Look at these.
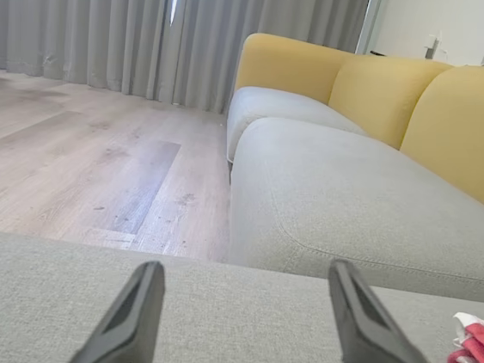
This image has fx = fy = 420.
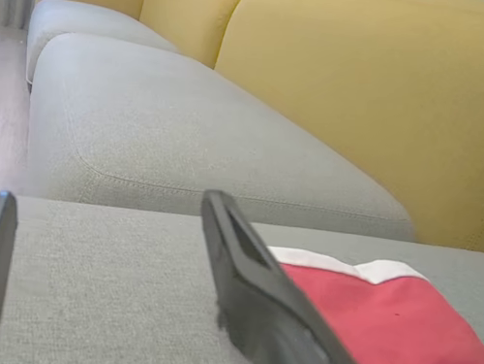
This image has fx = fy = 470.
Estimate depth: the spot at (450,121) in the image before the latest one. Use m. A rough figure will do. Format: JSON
{"estimate_m": 1.3}
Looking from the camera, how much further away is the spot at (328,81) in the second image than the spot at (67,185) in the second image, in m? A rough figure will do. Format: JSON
{"estimate_m": 0.5}
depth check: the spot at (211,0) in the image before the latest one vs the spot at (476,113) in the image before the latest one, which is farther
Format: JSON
{"estimate": "spot at (211,0) in the image before the latest one"}
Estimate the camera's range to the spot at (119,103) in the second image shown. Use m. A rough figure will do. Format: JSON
{"estimate_m": 0.8}
